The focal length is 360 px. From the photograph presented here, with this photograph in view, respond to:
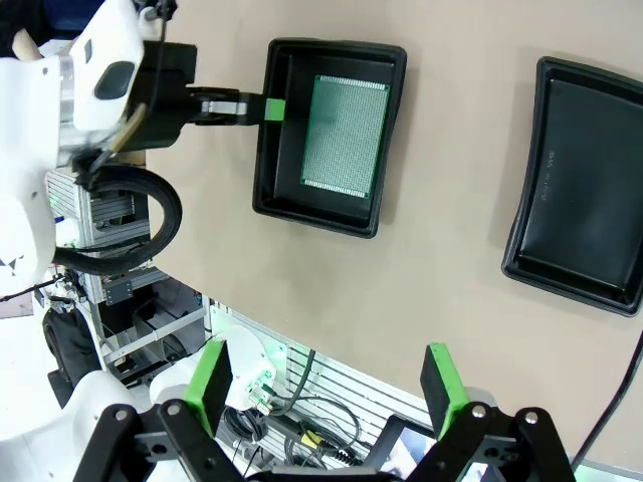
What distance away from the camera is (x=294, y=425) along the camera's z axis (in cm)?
73.9

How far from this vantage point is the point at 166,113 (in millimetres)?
239

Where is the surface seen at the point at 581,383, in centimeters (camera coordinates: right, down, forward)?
(26.8, 13.7, 28.4)

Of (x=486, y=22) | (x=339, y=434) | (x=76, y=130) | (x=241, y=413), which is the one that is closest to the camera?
(x=76, y=130)

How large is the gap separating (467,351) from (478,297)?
0.065m

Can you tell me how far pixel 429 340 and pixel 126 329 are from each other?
8.772 ft

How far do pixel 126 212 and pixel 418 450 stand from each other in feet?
6.528

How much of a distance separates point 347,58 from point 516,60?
17.2 cm

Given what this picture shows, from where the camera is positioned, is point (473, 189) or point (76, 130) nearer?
point (76, 130)

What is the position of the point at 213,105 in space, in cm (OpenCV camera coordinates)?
(-8.7, -11.7, 26.6)

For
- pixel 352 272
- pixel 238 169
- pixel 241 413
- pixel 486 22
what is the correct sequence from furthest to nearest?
1. pixel 241 413
2. pixel 238 169
3. pixel 352 272
4. pixel 486 22

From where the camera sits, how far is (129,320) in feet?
7.996

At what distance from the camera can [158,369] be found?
252.2 cm

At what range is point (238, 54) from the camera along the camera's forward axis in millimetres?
423

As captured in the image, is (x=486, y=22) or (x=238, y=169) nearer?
(x=486, y=22)

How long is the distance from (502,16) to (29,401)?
3.235 metres

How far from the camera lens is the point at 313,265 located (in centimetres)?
44.2

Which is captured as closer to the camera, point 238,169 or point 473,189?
point 473,189

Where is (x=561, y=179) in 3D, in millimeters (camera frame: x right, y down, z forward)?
(208, -62, 260)

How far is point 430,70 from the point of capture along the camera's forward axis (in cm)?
30.1

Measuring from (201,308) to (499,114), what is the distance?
2179mm

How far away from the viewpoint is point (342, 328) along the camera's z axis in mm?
444

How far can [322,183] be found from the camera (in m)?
0.400
